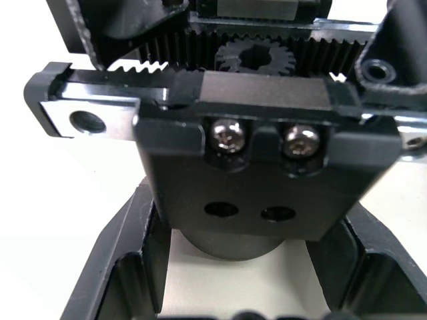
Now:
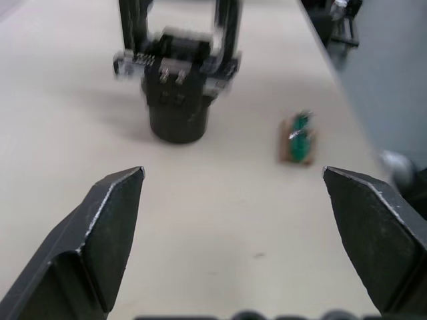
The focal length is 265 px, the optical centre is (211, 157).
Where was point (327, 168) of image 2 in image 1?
on the gripper
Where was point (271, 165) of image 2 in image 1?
out of view
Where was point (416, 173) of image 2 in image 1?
out of view
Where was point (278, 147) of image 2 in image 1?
out of view
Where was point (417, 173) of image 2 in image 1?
out of view
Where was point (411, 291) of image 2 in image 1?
on the gripper
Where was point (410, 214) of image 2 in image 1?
on the gripper
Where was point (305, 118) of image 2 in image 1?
out of view
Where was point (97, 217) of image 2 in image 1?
on the gripper
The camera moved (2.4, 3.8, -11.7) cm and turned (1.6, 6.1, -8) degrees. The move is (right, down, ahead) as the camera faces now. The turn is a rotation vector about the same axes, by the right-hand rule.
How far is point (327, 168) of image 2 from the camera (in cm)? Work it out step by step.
Same point in image 1: it moves with the camera, so can't triangulate
Depth: about 9.6 cm
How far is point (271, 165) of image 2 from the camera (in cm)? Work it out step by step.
Same point in image 1: out of view, so can't triangulate
Depth: about 20.8 cm
